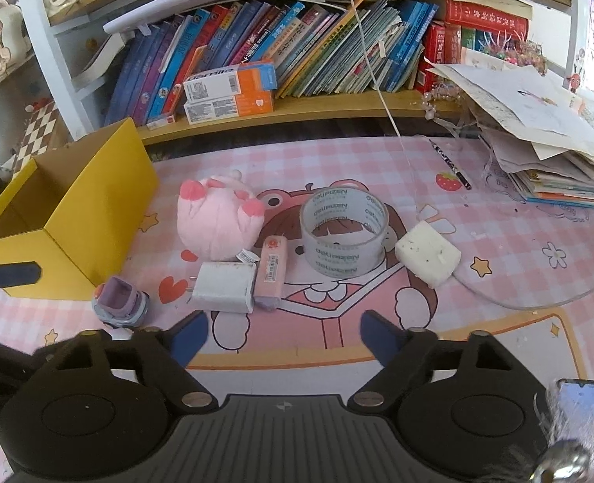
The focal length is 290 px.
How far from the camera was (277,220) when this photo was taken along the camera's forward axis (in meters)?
0.330

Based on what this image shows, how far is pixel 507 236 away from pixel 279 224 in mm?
273

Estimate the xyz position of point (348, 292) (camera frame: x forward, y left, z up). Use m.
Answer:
(0.260, -0.047, -0.045)

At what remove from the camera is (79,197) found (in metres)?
0.232

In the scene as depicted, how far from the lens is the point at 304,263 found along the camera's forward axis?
0.937 ft

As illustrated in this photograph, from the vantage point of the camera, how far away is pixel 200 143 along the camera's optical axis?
0.504m

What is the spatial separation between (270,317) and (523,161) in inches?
13.99

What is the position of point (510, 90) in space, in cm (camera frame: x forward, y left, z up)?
(28.7, -30.4, 21.2)

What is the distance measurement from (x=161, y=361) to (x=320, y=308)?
7.63 inches

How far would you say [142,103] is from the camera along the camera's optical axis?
0.454 meters

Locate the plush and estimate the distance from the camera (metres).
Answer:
[216, 219], 0.250 metres

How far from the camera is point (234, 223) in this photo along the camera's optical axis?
0.254 metres

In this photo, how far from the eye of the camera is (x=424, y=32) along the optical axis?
0.379m

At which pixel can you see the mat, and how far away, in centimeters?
(507, 234), 28.3 centimeters

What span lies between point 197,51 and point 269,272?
0.374 metres

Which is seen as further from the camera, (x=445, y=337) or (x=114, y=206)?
(x=114, y=206)

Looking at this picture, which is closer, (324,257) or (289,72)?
(324,257)

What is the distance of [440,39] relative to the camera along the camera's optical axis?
369mm
